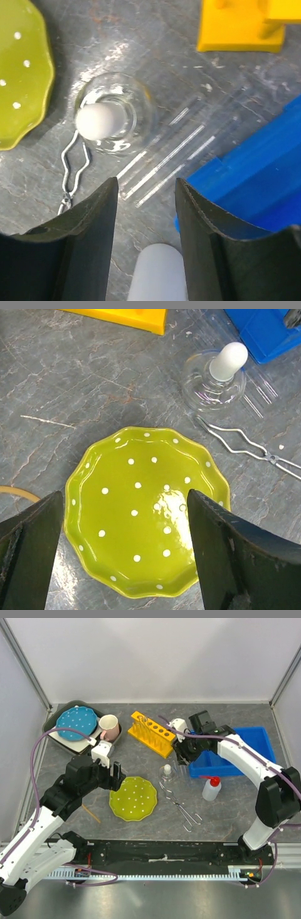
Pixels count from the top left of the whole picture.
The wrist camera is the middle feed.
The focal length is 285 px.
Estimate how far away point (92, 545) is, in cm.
32.0
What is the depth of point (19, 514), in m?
0.108
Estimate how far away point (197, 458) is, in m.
0.351
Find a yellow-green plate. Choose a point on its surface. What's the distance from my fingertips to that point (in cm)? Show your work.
Where the fingertips would meet: pixel (124, 498), depth ≈ 14.9 cm
Yellow-green plate: pixel (146, 506), depth ≈ 33.7 cm
Forward = object depth - fingertip depth = 33.7 - 14.9 = 18.8 cm
Right of the fingertips ≈ 2.3 cm
Down from the fingertips ≈ 3.2 cm
Distance = √(forward² + right² + down²) = √(18.8² + 2.3² + 3.2²) = 19.2 cm
